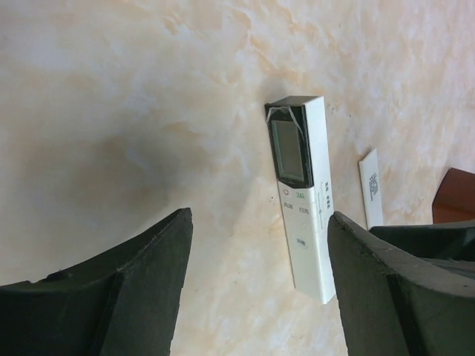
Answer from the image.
[request] What's the spacing between the jaw tips and the white remote control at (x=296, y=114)?
[reply] I'd put it at 6.6 cm.
